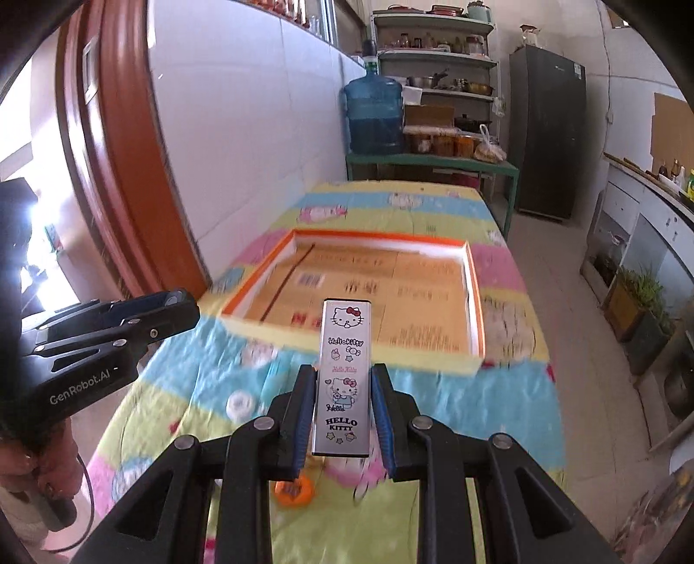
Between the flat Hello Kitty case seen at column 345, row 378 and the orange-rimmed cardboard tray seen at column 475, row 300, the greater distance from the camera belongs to the orange-rimmed cardboard tray.
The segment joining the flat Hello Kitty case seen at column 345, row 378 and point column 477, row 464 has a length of 6.9 cm.
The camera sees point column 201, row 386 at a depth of 26.0 cm.
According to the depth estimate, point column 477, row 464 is 6.1 cm from the camera.
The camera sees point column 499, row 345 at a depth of 26.6 cm.
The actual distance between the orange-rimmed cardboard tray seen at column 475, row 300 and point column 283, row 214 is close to 51.1 cm.
